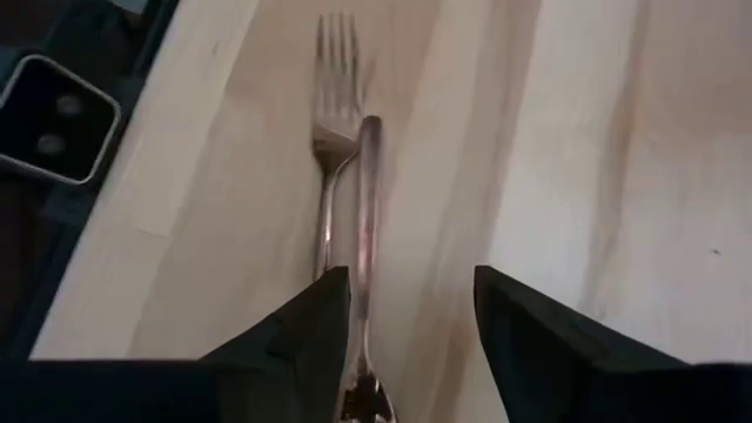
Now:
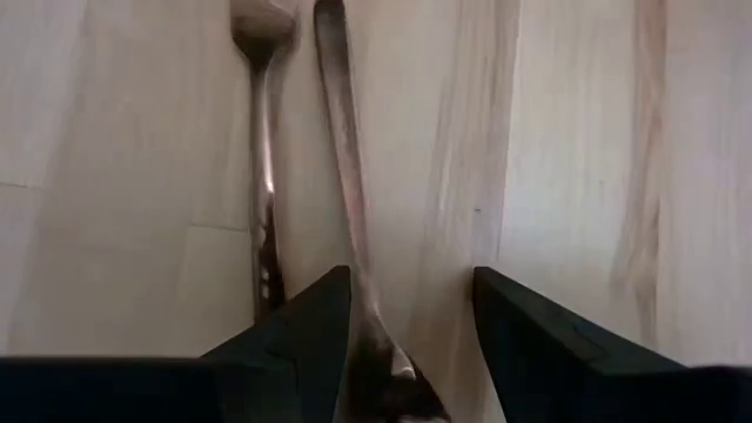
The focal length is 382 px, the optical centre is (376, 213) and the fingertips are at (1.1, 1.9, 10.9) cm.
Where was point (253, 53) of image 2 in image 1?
[325, 163]
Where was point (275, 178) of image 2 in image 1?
[330, 248]
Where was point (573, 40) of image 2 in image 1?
[554, 170]
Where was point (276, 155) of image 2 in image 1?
[332, 234]
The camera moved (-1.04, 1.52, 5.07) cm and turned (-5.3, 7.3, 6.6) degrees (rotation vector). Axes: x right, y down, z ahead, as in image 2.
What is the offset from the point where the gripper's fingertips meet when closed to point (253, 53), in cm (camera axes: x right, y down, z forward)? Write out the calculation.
In image 1: (325, 163)
Lens distortion: small
With the camera's turn undone = (325, 163) rotated by (5.3, -7.3, -6.6) degrees = (265, 134)
Disparity in y = 134 − 53 = 81 px
Pixels from centre = 134 − 213 = -79 px
Depth = (focal length × move down − pixels from centre × move ahead) / disparity = (382 × 1.52 − (-79) × 5.07) / 81 = (580.64 − (-400.53)) / 81 = 981.17 / 81 = 12.1 cm
Right of the camera = (x − centre x) × depth / focal length = (253 − 376) × 12.1 / 382 = -3.9 cm
Down from the camera = (y − centre y) × depth / focal length = (53 − 213) × 12.1 / 382 = -5.1 cm
Offset = (right, down, depth) − fingertips = (-3.9, -5.1, 12.1) − (1.1, 1.9, 10.9) = (-5.0, -7.0, 1.2) cm
Would the fingertips close on that exact spot? no
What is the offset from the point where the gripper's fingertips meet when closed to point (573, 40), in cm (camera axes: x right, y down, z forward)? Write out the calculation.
In image 1: (554, 170)
Lens distortion: small
With the camera's turn undone = (554, 170) rotated by (5.3, -7.3, -6.6) degrees = (492, 120)
Disparity in x = 492 − 573 = -81 px
Pixels from centre = 492 − 376 = 116 px
Depth = (focal length × move right − pixels from centre × move ahead) / disparity = (382 × (-1.04) − 116 × 5.07) / (-81) = (-397.28 − 588.12) / (-81) = -985.4 / (-81) = 12.2 cm
Right of the camera = (x − centre x) × depth / focal length = (573 − 376) × 12.2 / 382 = 6.3 cm
Down from the camera = (y − centre y) × depth / focal length = (40 − 213) × 12.2 / 382 = -5.5 cm
Offset = (right, down, depth) − fingertips = (6.3, -5.5, 12.2) − (1.1, 1.9, 10.9) = (5.2, -7.4, 1.3) cm
Would the fingertips close on that exact spot? no
